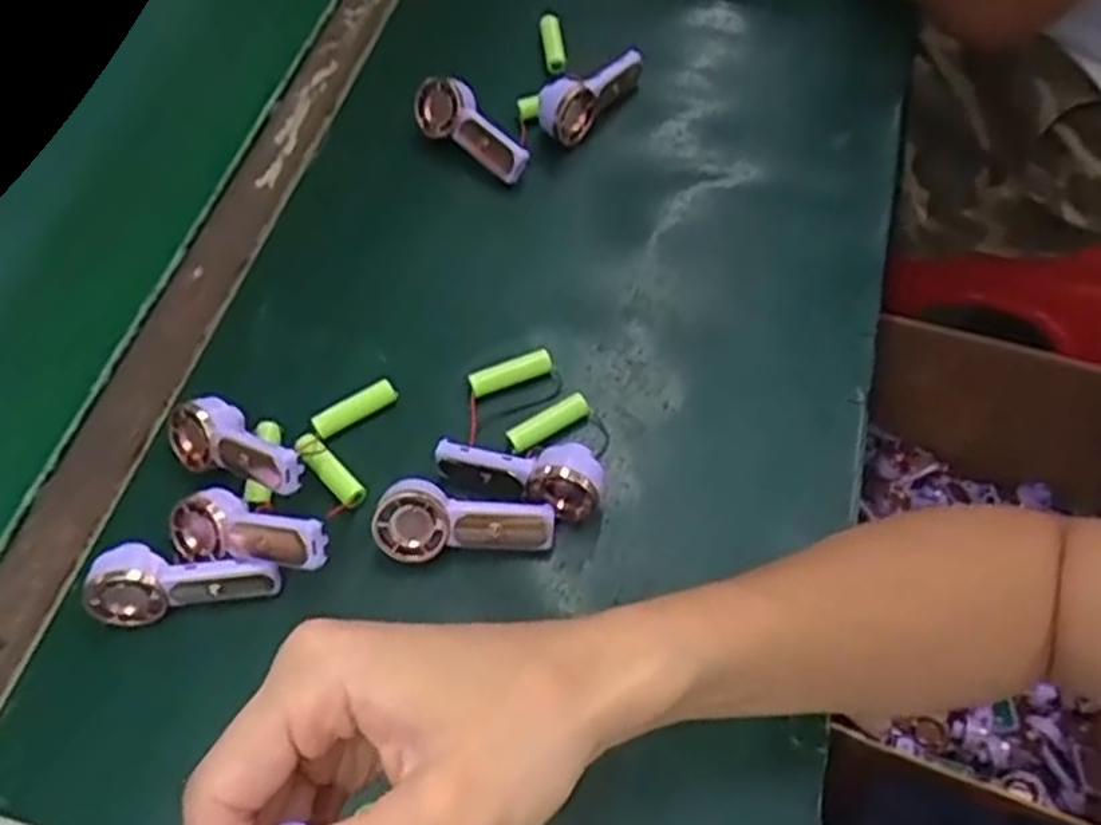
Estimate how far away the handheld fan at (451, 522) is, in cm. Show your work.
Endpoints: (371, 520), (555, 520)
Physical size ≈ 9.7 cm
Apparent size = 555 − 371 = 184 px
Focal length ≈ 890 px
Depth = focal length × physical size ÷ apparent size = 890 × 9.7 ÷ 184 = 46.9 cm
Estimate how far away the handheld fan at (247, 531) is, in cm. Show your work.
Endpoints: (169, 522), (327, 534)
Physical size ≈ 8.1 cm
Apparent size = √((327 − 169)² + (534 − 522)²) = 158 px
Depth = focal length × physical size ÷ apparent size = 890 × 8.1 ÷ 158 = 45.6 cm
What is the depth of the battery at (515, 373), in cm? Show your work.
Endpoints: (470, 387), (551, 358)
Physical size ≈ 5.1 cm
Apparent size = √((551 − 470)² + (387 − 358)²) = 86 px
Depth = focal length × physical size ÷ apparent size = 890 × 5.1 ÷ 86 = 52.8 cm
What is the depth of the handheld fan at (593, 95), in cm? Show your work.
Endpoints: (547, 134), (634, 48)
Physical size ≈ 8.6 cm
Apparent size = √((634 − 547)² + (134 − 48)²) = 122 px
Depth = focal length × physical size ÷ apparent size = 890 × 8.6 ÷ 122 = 62.7 cm
